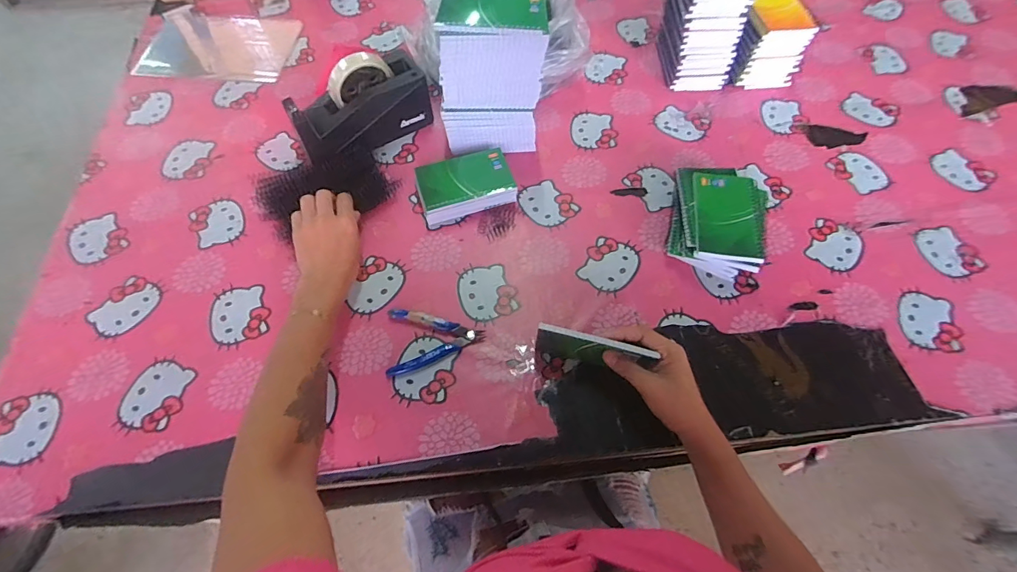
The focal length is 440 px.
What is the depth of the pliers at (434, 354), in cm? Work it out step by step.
Opposite edges: (386, 376), (483, 331)
Actual span parallel to the image plane ≈ 13.0 cm
Span in the image = √((483 − 386)² + (376 − 331)²) = 107 px
Distance = focal length × actual span ÷ span in the image = 440 × 13.0 ÷ 107 = 53.5 cm
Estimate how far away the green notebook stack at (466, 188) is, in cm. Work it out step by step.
Opposite edges: (419, 199), (511, 170)
Actual span parallel to the image plane ≈ 13.8 cm
Span in the image = √((511 − 419)² + (199 − 170)²) = 96 px
Distance = focal length × actual span ÷ span in the image = 440 × 13.8 ÷ 96 = 63.2 cm
